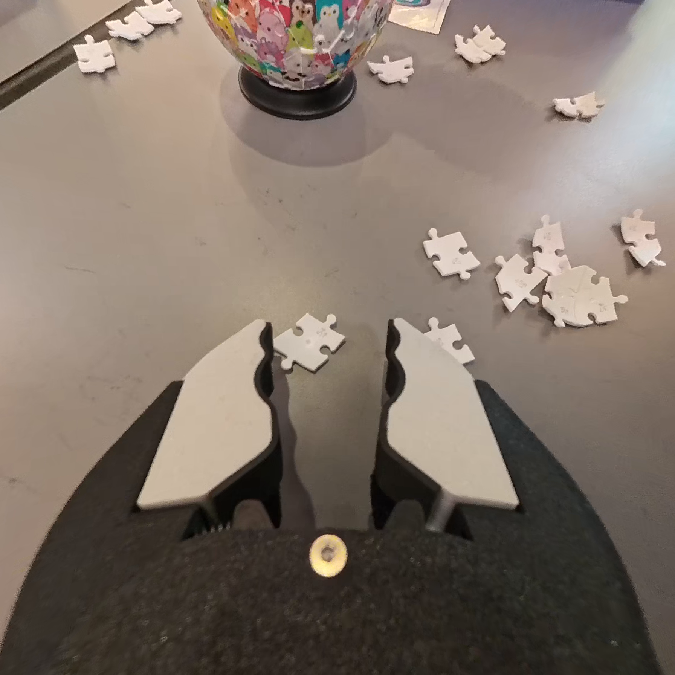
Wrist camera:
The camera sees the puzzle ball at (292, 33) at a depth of 0.165 m.
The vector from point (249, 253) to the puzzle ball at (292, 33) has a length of 0.116 m.
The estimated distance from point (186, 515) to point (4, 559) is 0.136 m.
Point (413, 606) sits 0.043 m from the camera.
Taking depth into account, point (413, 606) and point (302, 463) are 0.106 m apart.
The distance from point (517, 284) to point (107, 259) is 0.243 m.
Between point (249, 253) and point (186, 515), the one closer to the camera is point (186, 515).
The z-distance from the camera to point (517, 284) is 0.188 m.
